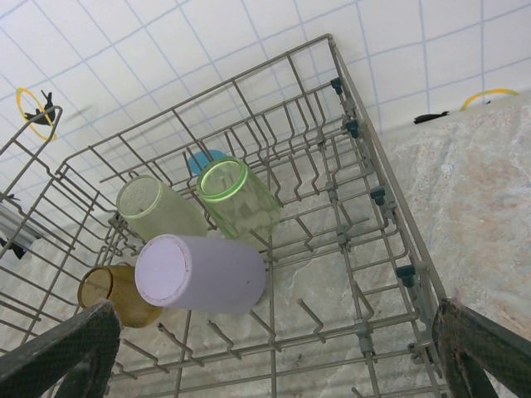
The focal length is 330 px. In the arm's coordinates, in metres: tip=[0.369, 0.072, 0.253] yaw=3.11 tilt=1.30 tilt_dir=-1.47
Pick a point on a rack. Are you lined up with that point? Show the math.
Rack: pixel (378, 196)
Going straight down, the gripper lands: below the picture
Error right in the picture: about 0.040 m
Error up in the picture: about 0.162 m
Picture right, in the arm's axes = (cos(yaw), sin(yaw)) = (cos(3.11), sin(3.11)) = (-1.000, 0.032)
Picture up, in the arm's axes = (-sin(yaw), cos(yaw)) = (-0.032, -1.000)
Move = error right * picture right + error up * picture up = 0.040 * (-1.000, 0.032) + 0.162 * (-0.032, -1.000) = (-0.045, -0.161) m
Target = tip + move = (0.369, 0.072) + (-0.045, -0.161) = (0.324, -0.089) m
Length of the move = sqrt((-0.045)^2 + (-0.161)^2) = 0.167 m
Lined up (within 0.02 m)? 0.167 >= 0.02, so no
